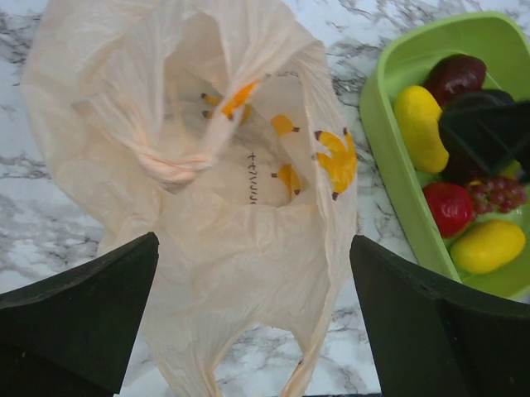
1. The plastic bag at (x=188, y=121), left or right of the fingertips, and how much?
Left by 84 millimetres
2. In the approach direction, what's the distance between the fingertips and the plastic bag?
227 millimetres
